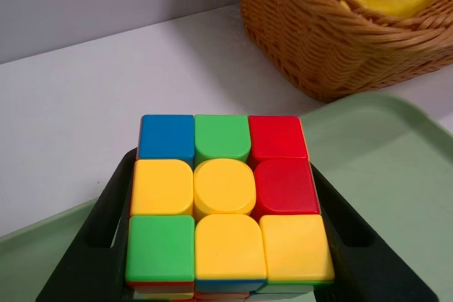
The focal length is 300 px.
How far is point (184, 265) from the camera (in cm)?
8.1
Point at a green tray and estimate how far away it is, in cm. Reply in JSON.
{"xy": [403, 171], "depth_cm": 19.8}
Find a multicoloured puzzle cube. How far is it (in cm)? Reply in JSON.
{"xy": [228, 246], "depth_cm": 8.4}
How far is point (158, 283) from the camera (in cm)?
8.1
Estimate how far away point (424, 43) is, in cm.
14.4
